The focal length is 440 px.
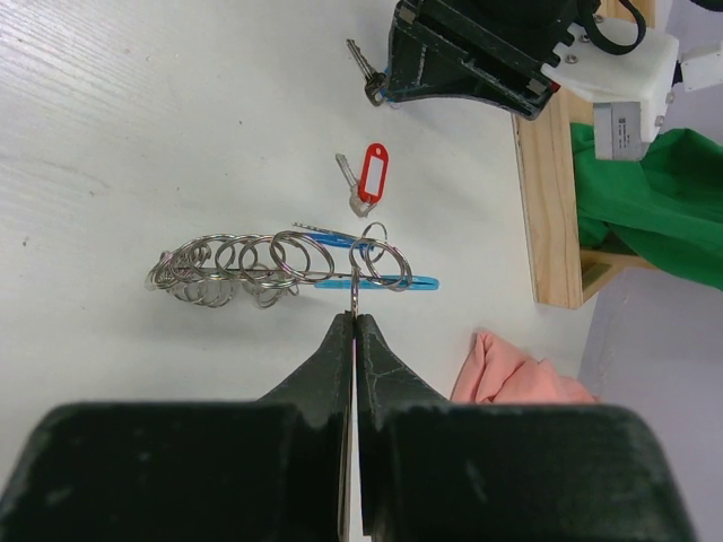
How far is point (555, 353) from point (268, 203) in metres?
0.446

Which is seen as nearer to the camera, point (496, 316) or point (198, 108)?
point (198, 108)

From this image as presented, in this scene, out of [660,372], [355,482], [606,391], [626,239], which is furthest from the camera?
[606,391]

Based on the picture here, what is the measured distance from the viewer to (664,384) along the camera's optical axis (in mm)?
568

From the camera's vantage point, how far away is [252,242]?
0.944 ft

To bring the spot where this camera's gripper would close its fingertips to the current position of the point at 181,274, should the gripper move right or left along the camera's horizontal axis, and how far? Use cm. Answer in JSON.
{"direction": "left", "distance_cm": 10.5}

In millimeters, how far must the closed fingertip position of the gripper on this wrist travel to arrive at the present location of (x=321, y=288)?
186

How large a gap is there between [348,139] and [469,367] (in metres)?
0.257

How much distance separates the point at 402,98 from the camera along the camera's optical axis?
1.030 feet

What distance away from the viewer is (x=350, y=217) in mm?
342

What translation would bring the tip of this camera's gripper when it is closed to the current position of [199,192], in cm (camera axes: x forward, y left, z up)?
(12.0, 9.8, 6.6)

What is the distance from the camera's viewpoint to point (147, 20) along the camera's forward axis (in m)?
0.241

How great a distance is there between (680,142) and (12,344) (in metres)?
0.681

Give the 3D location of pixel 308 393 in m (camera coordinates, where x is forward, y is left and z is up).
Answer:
(0.083, 0.010, -0.023)

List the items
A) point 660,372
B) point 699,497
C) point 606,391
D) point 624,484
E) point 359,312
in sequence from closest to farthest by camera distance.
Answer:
1. point 624,484
2. point 359,312
3. point 699,497
4. point 660,372
5. point 606,391

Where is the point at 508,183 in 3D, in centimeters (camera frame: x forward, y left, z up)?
(46.6, -15.6, 9.4)

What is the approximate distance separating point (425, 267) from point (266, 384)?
0.576 ft

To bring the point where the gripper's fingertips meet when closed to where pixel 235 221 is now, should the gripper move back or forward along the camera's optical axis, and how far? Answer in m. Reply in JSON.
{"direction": "forward", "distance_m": 0.137}

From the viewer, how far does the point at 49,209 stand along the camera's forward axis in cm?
22.4

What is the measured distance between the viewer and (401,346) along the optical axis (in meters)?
0.396

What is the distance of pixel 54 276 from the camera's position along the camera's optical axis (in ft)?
0.753

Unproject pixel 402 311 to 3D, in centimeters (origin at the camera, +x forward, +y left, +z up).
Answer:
(39.1, -3.7, -3.4)

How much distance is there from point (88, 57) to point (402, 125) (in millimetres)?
223

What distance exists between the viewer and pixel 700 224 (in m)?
0.377

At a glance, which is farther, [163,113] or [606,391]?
[606,391]

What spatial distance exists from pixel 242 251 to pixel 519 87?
19.0 centimetres

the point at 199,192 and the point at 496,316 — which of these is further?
the point at 496,316
